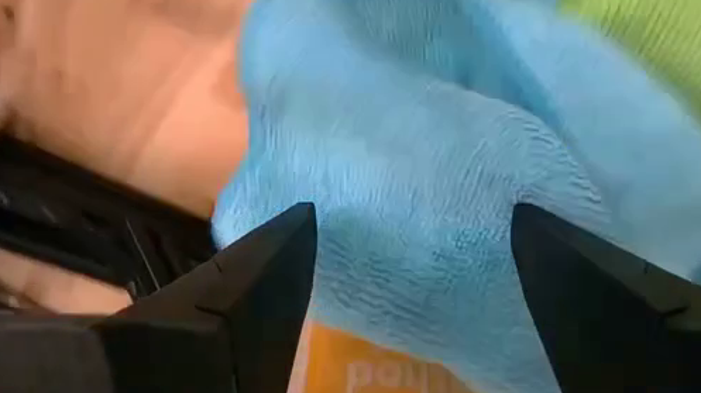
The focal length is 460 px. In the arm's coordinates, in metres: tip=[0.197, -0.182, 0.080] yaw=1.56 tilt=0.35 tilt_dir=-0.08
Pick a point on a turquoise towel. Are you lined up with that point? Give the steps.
Turquoise towel: pixel (404, 172)
Where the gripper would land: (419, 215)
Offset right in the picture ≈ -0.004 m
Offset up in the picture ≈ 0.008 m
Picture right, in the arm's axes = (cos(yaw), sin(yaw)) = (cos(1.56), sin(1.56)) = (0.011, 1.000)
Picture up, in the arm's axes = (-sin(yaw), cos(yaw)) = (-1.000, 0.011)
Move = offset right * picture right + offset up * picture up = -0.004 * (0.011, 1.000) + 0.008 * (-1.000, 0.011) = (-0.008, -0.004) m
Target = tip + move = (0.197, -0.182) + (-0.008, -0.004) = (0.189, -0.186) m
Distance to move = sqrt((-0.008)^2 + (-0.004)^2) = 0.009 m
Lined up (within 0.02 m)? 0.009 < 0.02, so yes
